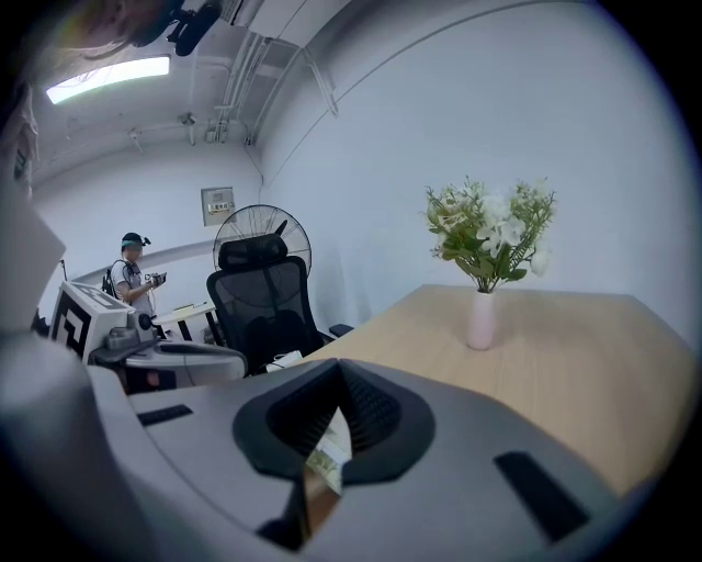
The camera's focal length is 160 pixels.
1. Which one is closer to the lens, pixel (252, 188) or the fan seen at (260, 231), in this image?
fan seen at (260, 231)
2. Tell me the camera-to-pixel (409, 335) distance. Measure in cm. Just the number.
39.9
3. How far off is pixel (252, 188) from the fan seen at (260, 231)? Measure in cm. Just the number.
166.4
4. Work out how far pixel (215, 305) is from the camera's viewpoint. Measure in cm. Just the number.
68.2
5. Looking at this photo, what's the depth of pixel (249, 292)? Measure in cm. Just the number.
77.6
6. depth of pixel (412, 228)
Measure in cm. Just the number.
79.9
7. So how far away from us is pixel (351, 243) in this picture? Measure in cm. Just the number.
116.0
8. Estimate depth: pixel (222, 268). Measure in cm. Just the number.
71.0
